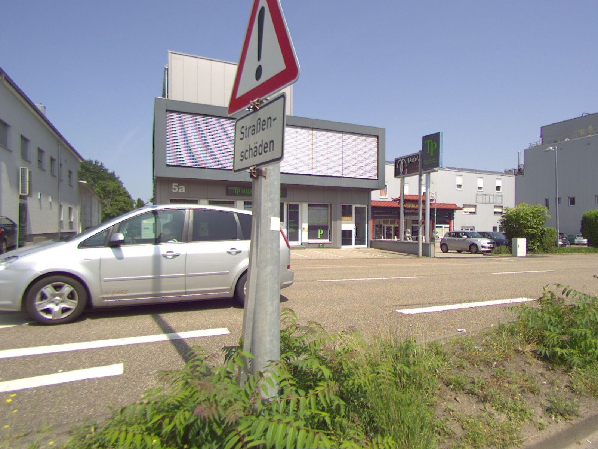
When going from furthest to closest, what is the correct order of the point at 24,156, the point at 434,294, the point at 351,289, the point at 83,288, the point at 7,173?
the point at 24,156 → the point at 7,173 → the point at 351,289 → the point at 434,294 → the point at 83,288

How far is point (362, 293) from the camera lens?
714 cm

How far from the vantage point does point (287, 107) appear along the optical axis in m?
1.77

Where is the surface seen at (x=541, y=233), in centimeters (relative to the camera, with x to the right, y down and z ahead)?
(1525, 56, 2245)

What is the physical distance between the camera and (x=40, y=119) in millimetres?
25509

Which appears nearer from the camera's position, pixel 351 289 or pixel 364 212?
pixel 351 289

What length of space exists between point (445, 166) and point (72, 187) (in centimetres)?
4126

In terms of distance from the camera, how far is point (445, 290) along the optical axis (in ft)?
24.6

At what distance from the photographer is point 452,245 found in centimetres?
2474

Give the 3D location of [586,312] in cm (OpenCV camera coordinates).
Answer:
(298, 87, 367)

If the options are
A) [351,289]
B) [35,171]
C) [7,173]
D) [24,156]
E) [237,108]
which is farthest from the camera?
[35,171]

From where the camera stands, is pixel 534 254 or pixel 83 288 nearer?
pixel 83 288

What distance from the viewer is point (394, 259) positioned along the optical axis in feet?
50.3

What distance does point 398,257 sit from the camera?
16.6 m

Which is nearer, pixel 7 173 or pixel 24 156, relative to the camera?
pixel 7 173

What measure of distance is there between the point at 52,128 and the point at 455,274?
29756mm

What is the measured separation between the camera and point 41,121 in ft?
84.5

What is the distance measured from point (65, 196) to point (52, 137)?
6.51m

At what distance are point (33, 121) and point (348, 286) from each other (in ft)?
82.3

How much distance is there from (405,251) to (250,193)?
9.33 m

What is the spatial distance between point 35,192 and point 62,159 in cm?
968

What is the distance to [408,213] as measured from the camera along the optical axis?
39207 millimetres

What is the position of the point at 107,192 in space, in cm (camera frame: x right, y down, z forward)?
(-3921, -622, 7739)
